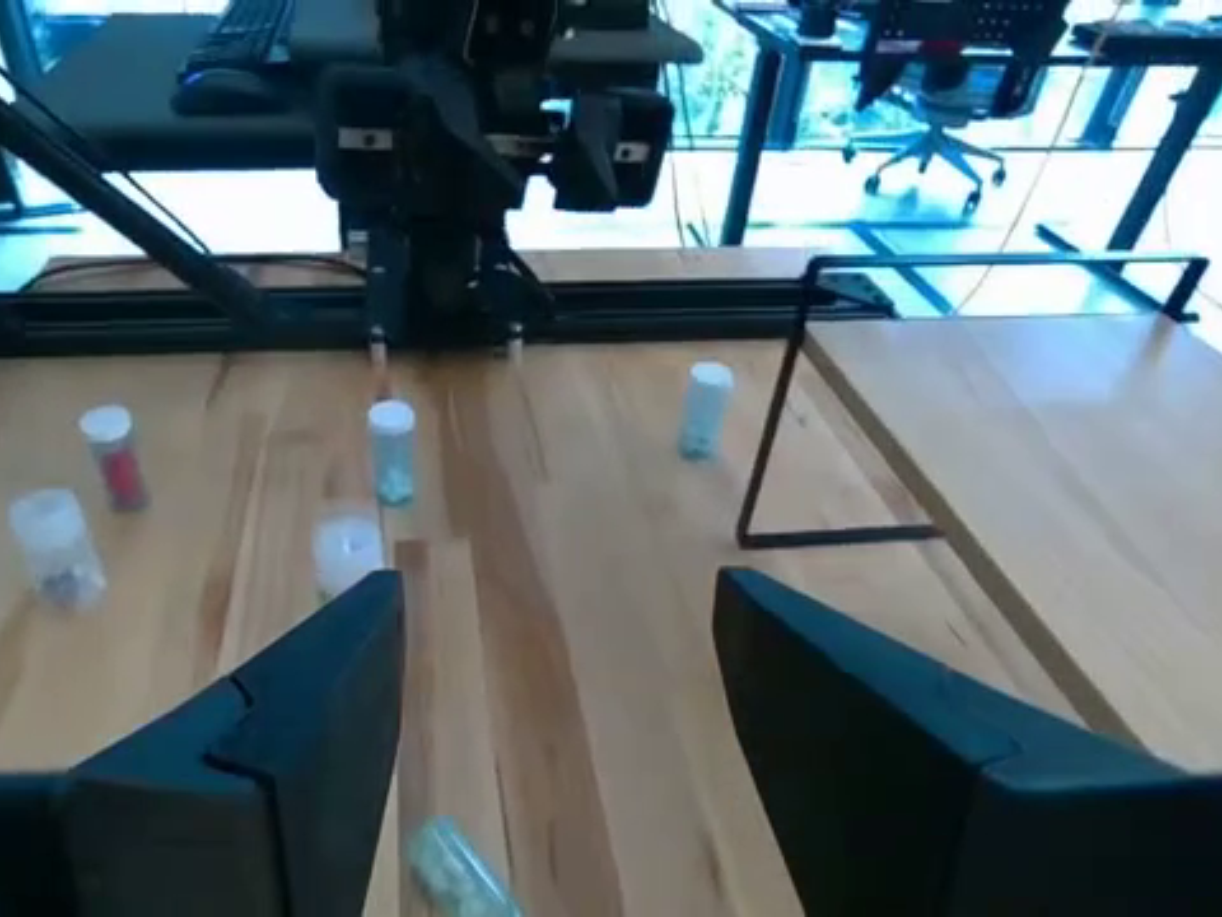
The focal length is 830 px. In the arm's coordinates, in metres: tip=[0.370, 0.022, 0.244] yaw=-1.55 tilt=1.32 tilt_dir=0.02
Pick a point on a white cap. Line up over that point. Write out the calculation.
White cap: at (390, 416)
Going straight down, the gripper lands: below the picture
Error right in the picture ≈ -0.068 m
Error up in the picture ≈ 0.326 m
Picture right, in the arm's axes = (cos(yaw), sin(yaw)) = (cos(-1.55), sin(-1.55)) = (0.021, -1.000)
Picture up, in the arm's axes = (-sin(yaw), cos(yaw)) = (1.000, 0.021)
Move = error right × picture right + error up × picture up = -0.068 × (0.021, -1.000) + 0.326 × (1.000, 0.021) = (0.325, 0.075) m
New position = tip + move = (0.370, 0.022) + (0.325, 0.075) = (0.695, 0.097) m
Distance to move = √(0.325² + 0.075²) = 0.334 m
Lined up already (within 0.02 m)? 0.334 ≥ 0.02, so no
